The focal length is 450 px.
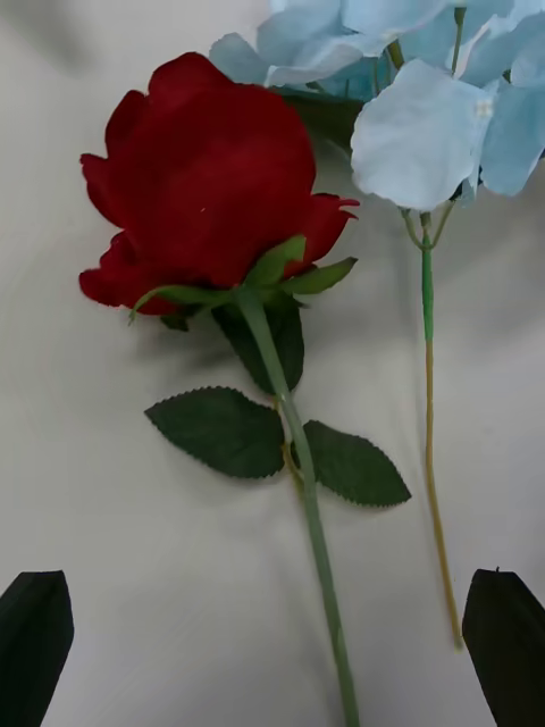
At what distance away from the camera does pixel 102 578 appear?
0.163 metres

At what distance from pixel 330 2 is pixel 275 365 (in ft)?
0.403

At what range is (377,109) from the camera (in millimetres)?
126

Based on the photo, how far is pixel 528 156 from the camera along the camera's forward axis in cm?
15.4

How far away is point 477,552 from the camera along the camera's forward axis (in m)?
0.206

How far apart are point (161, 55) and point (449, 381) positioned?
0.201m

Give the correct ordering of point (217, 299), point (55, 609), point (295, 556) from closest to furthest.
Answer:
point (55, 609) → point (217, 299) → point (295, 556)

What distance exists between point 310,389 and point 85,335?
95 mm

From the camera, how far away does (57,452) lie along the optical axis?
165 mm

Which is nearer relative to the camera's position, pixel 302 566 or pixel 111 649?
pixel 111 649

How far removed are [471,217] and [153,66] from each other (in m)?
0.172

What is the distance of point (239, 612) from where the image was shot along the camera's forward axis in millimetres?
174

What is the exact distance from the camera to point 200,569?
17.2 cm

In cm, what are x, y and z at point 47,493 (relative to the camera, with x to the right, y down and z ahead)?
(-8.2, 4.8, 16.2)

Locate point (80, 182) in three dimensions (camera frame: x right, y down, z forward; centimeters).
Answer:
(-7.8, -7.5, 18.1)

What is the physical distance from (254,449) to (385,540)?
0.072 m

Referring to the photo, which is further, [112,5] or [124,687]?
[112,5]

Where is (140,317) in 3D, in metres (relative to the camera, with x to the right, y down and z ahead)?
(-0.053, -0.019, 0.180)

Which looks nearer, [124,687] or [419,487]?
[124,687]

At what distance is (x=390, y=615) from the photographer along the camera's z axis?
0.190 metres

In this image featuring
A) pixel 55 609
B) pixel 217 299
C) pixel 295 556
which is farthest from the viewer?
pixel 295 556

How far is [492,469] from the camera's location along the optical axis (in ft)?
0.703
